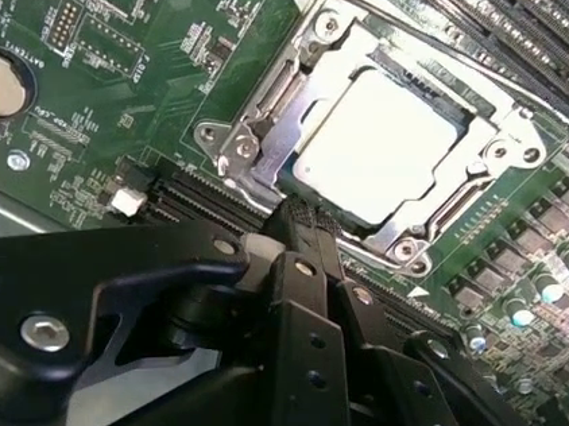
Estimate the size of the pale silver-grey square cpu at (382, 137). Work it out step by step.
True size ≈ 4.3 cm
Opposite edges: (334, 202), (415, 95)
Apparent size = √((415 - 334)² + (202 - 95)²) = 134 px
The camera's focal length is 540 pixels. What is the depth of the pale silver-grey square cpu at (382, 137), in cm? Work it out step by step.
Distance from the camera = focal length × true size / apparent size = 540 × 4.3 / 134 = 17.3 cm
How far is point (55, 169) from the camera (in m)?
0.192
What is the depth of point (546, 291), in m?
0.200
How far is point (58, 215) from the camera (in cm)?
20.2
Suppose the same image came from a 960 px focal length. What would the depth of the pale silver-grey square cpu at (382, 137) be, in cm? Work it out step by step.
Distance from the camera = focal length × true size / apparent size = 960 × 4.3 / 134 = 30.8 cm
